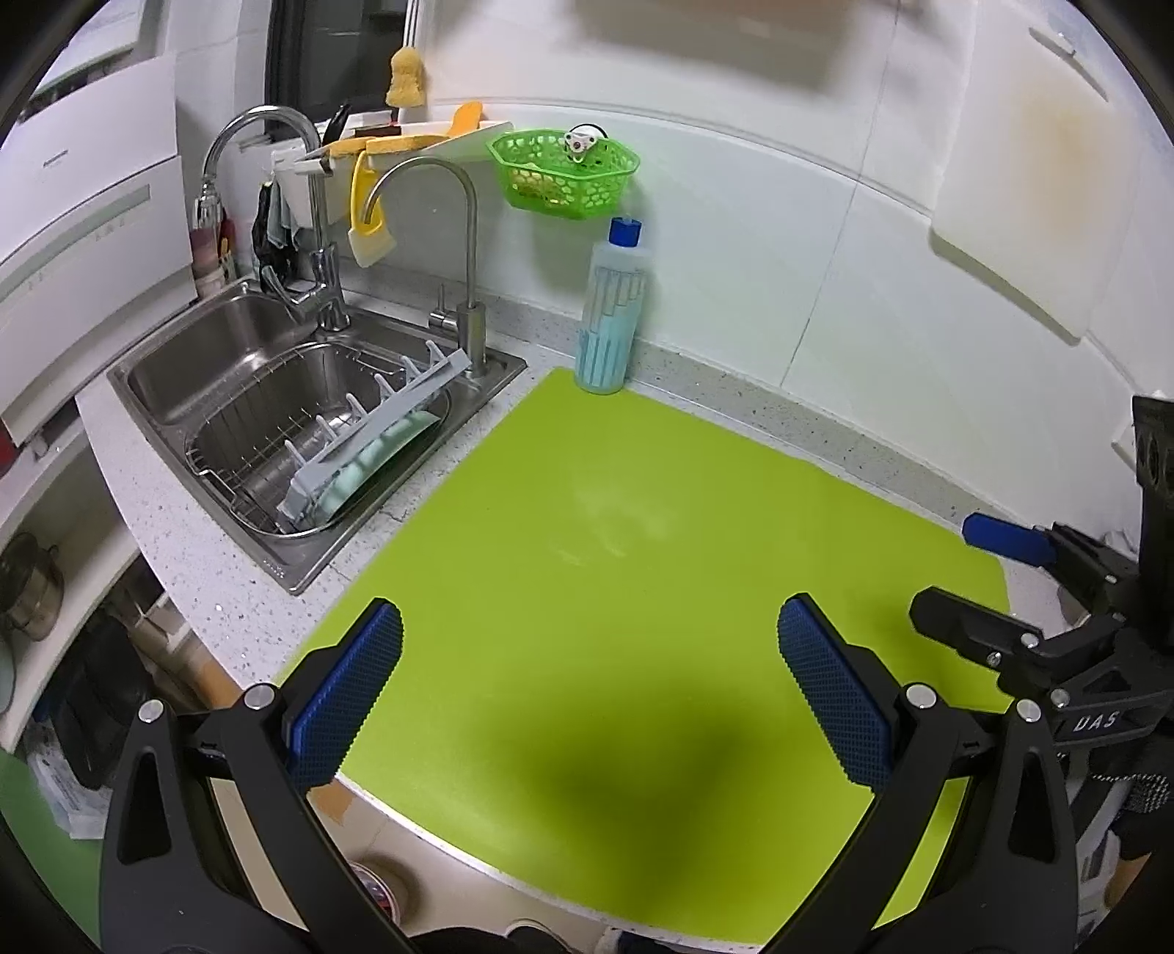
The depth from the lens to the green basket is 37 centimetres.
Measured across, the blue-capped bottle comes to 6 centimetres.
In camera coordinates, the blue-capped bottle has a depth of 44 centimetres.
